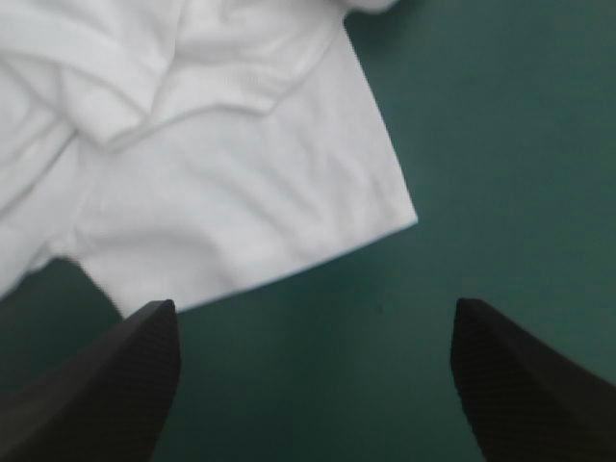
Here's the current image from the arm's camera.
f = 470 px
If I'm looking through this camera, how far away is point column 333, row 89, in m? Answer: About 0.282 m.
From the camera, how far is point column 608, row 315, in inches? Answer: About 10.9 in.
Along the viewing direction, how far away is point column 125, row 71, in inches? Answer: About 10.7 in.
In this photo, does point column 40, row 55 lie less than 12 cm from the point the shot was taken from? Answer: No.
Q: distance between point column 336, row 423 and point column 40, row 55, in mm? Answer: About 265 mm.
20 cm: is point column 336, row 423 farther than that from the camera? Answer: Yes.
